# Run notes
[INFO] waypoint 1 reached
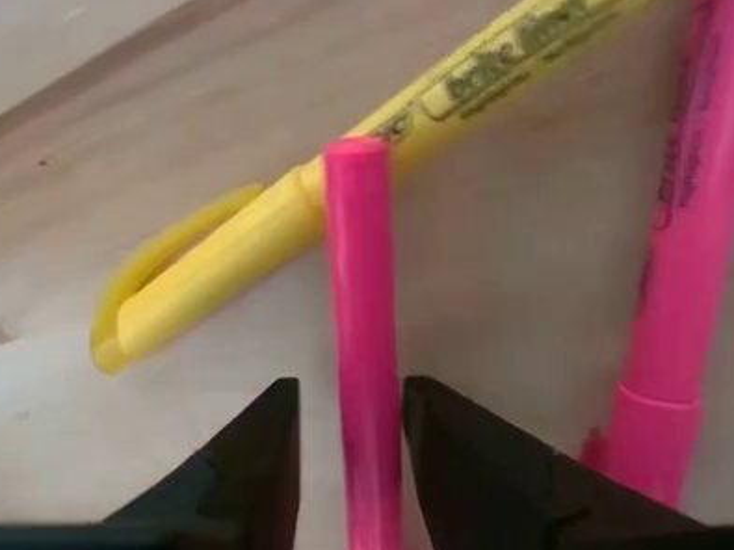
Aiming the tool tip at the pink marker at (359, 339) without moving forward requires 0.1 in left and 0.8 in up.
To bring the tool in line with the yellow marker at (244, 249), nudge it left.
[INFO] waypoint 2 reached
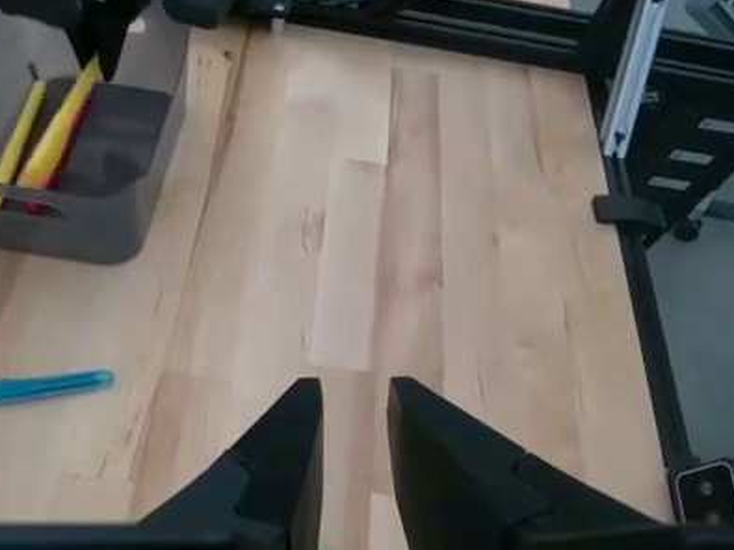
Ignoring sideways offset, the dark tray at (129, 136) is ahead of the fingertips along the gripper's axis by 16.0 in.
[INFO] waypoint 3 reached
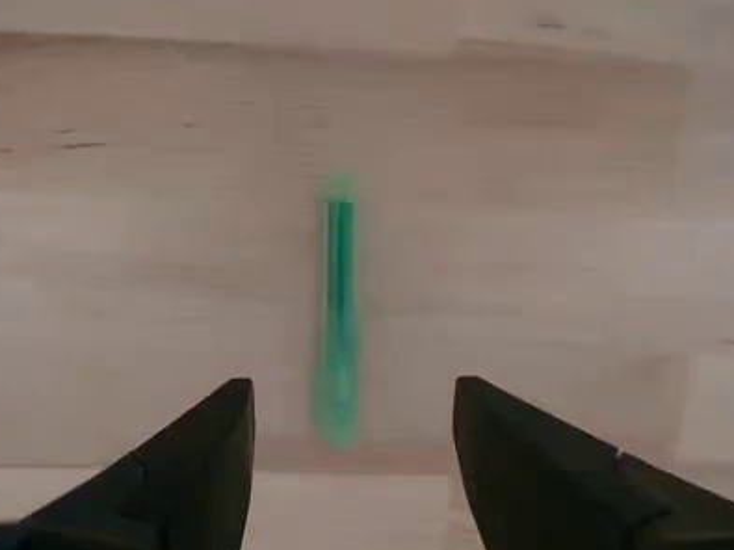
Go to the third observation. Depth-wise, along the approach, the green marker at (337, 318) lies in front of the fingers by 3.5 in.
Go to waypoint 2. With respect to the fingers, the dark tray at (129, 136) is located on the left.
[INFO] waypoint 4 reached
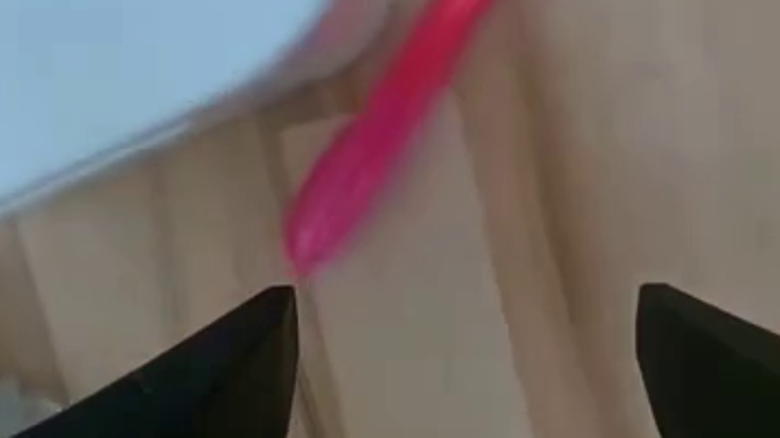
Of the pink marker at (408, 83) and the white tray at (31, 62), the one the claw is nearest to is the pink marker.
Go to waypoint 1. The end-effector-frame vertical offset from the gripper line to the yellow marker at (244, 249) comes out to 1.2 in up.
